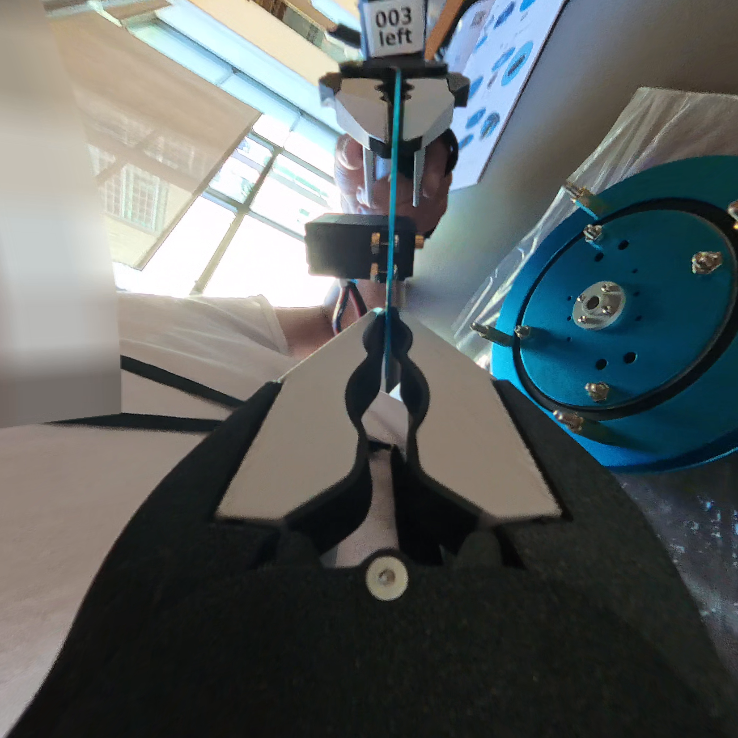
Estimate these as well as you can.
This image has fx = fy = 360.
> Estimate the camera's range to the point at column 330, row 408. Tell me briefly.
Roughly 0.088m.
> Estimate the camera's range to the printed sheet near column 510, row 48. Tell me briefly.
Roughly 0.348m.
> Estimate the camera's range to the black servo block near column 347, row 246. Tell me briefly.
Roughly 0.142m.
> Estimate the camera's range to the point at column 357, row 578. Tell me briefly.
Roughly 0.053m.
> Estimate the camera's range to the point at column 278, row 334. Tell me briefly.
Roughly 0.413m.
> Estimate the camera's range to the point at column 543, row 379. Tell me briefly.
Roughly 0.149m.
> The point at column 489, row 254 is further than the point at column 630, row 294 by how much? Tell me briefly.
0.143m.
